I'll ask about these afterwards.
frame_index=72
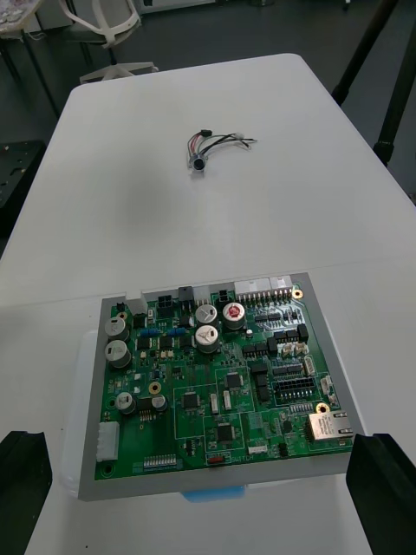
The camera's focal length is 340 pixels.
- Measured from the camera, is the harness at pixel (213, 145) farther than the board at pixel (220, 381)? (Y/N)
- Y.
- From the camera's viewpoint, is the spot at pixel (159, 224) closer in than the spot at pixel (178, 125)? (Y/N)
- Y.
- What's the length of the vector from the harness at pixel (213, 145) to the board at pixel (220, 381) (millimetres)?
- 609 millimetres.
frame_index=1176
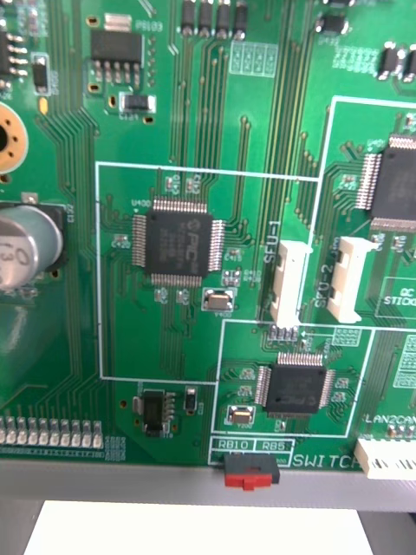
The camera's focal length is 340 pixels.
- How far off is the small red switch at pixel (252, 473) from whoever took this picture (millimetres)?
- 62 millimetres.
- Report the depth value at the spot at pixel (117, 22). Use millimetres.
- 44 millimetres.
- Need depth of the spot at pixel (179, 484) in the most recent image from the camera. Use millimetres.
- 69 millimetres.
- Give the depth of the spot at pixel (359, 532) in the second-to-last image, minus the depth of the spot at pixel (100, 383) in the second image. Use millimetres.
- 242 millimetres.
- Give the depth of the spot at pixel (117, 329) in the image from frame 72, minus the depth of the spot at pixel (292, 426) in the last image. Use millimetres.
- 214 millimetres.
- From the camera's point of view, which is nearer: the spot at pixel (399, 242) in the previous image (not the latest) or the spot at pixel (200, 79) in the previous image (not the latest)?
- The spot at pixel (399, 242) in the previous image (not the latest).
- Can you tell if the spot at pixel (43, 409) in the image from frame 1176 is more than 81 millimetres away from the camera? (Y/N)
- N.
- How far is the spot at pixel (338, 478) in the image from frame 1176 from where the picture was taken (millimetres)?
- 70 millimetres.
